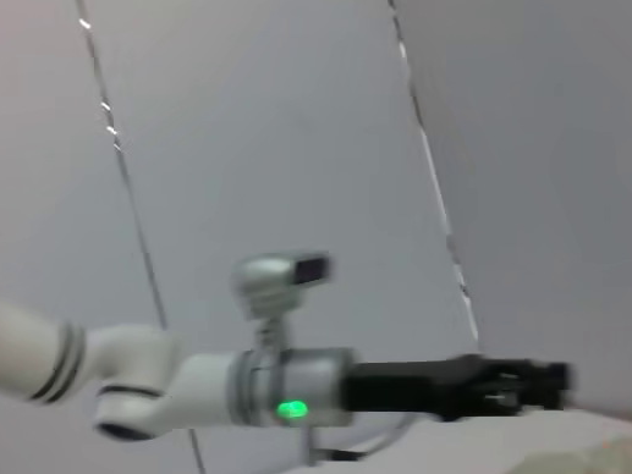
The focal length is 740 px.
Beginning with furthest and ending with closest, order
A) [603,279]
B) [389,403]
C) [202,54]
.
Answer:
[202,54] → [603,279] → [389,403]

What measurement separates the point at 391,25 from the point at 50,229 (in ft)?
1.697

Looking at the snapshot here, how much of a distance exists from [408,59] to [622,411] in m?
0.512

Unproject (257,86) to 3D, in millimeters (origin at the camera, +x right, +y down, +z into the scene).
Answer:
(-74, -192, 937)

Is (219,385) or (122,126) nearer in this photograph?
(219,385)

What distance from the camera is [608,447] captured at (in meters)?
0.593

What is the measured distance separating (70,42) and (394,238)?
1.555 feet

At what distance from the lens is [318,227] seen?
95.9 cm

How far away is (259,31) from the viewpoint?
3.085 feet

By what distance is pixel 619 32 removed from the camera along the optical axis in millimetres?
703

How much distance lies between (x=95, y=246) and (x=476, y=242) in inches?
18.95

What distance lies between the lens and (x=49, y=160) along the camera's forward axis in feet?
2.779

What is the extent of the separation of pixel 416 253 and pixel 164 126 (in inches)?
14.71

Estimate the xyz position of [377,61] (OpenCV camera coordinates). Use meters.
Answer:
(0.082, -0.235, 0.995)

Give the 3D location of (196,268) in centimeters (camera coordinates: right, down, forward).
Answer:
(-14.7, 3.8, 90.2)

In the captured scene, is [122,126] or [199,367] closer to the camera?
[199,367]

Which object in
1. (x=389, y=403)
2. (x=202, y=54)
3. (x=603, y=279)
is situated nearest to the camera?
(x=389, y=403)

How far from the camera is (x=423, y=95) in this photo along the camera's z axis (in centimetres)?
99.9

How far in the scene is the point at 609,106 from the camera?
2.410ft

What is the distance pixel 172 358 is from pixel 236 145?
370 millimetres

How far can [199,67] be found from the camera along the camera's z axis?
912 mm

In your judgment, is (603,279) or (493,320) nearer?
(603,279)

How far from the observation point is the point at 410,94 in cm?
101.0
